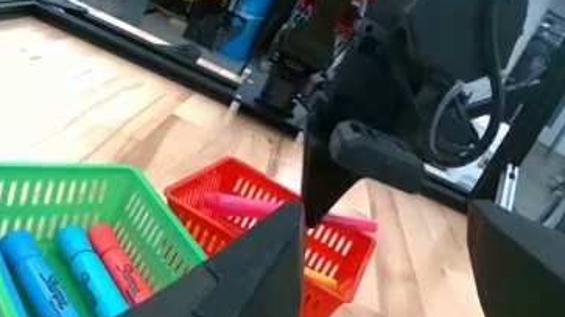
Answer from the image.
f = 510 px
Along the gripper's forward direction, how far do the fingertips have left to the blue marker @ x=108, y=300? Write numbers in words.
fourteen centimetres
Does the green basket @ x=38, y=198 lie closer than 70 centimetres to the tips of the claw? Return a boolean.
true
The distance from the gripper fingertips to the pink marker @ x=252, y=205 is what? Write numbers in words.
twenty-nine centimetres
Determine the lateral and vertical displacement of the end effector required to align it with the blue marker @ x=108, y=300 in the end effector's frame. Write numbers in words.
left fifteen centimetres; down thirteen centimetres
